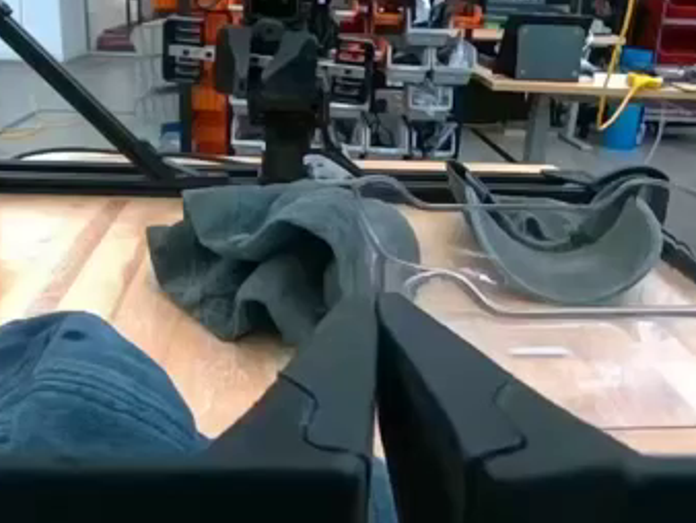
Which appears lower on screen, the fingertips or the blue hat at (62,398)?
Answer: The blue hat at (62,398)
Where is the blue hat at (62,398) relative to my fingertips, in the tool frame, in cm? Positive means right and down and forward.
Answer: [-10.3, 10.3, 11.6]
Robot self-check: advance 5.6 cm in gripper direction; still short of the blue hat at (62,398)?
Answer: Yes
